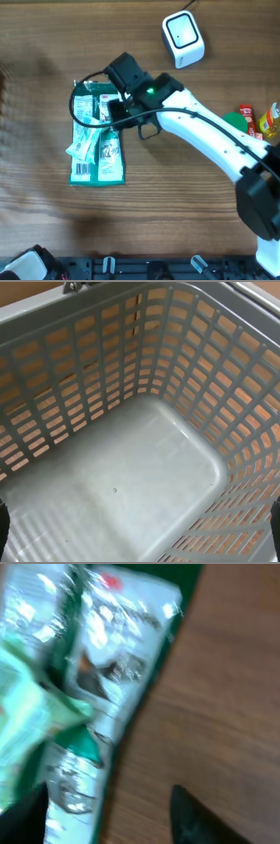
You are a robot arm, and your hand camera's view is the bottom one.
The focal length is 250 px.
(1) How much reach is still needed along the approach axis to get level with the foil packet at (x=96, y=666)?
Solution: 0.102 metres more.
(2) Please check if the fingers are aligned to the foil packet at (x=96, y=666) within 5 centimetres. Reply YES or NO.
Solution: YES
